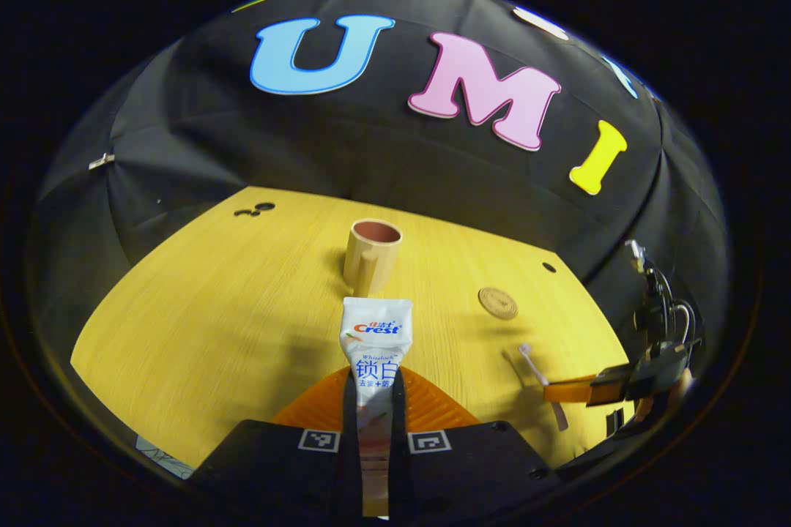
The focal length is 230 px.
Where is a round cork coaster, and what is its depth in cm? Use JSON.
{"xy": [497, 301], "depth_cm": 40.2}
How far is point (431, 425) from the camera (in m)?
0.075
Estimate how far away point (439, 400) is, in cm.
9.5
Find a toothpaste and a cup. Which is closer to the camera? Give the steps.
Toothpaste: at (376, 319), depth ≈ 14.5 cm
Cup: at (373, 244), depth ≈ 30.5 cm
Depths: 14.5 < 30.5
Closer to the camera: toothpaste
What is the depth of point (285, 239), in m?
0.436
